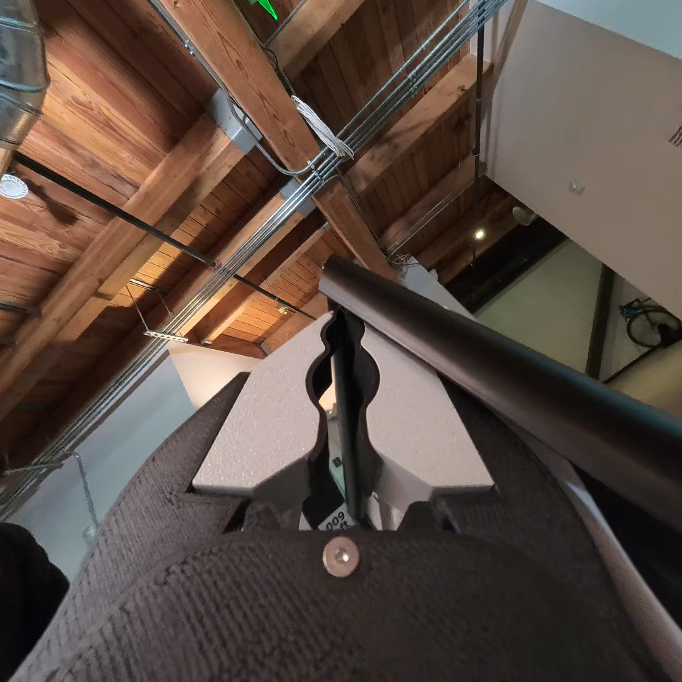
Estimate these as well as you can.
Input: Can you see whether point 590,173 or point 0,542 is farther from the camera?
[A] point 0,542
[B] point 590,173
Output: [B]
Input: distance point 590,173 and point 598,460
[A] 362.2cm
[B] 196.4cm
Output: [A]
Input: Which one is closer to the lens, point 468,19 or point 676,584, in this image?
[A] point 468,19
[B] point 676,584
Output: [B]
